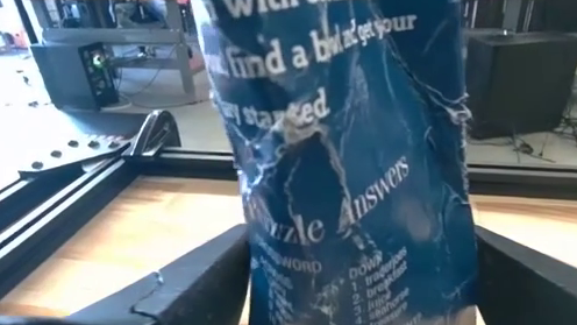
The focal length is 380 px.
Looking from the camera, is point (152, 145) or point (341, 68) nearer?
point (341, 68)

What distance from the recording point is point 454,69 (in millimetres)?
69

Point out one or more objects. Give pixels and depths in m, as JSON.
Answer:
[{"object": "crumpled blue cereal box", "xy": [349, 183], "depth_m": 0.057}]

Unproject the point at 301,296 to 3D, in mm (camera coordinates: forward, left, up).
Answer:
(64, -2, -23)

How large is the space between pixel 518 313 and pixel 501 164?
0.237 m

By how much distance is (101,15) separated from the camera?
311.4cm

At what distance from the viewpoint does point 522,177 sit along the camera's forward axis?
0.860 ft

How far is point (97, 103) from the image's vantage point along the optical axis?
2.934 m

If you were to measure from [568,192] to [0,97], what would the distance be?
157.88 inches

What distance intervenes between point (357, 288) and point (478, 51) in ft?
7.421

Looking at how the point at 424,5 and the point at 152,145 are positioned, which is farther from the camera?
the point at 152,145

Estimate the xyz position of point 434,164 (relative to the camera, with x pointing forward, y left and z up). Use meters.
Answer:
(0.074, -0.029, 0.000)

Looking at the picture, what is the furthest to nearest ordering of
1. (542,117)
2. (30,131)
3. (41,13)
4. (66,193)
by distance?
1. (41,13)
2. (30,131)
3. (542,117)
4. (66,193)

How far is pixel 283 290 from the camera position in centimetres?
6.5

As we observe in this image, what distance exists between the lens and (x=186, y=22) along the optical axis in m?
3.120

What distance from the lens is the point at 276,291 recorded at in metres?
0.066

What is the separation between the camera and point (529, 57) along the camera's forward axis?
1.920 meters

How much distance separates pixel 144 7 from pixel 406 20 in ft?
11.455
